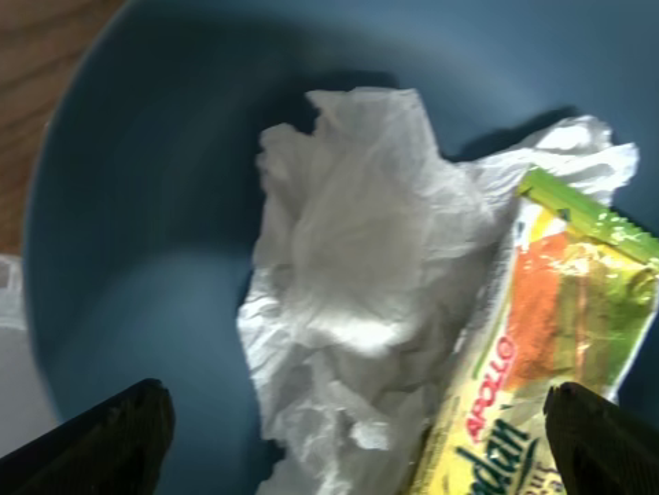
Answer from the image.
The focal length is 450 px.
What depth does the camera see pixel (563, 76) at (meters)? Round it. 0.14 meters
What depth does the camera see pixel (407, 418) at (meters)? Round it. 0.13 meters
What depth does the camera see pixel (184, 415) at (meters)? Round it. 0.15 meters
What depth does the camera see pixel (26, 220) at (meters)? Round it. 0.12 meters
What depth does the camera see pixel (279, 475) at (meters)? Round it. 0.15 meters
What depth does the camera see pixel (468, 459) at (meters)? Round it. 0.13 meters
